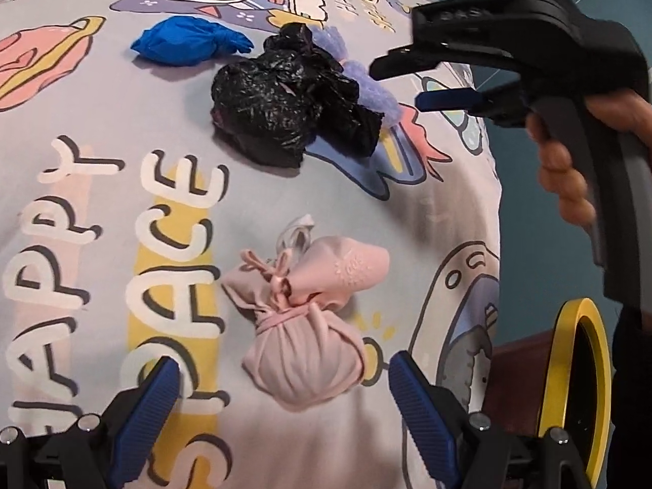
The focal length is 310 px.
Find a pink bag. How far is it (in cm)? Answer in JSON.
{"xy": [304, 356], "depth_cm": 12.7}
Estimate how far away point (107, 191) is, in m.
0.14
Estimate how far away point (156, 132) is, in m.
0.16
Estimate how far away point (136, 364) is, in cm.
12.1
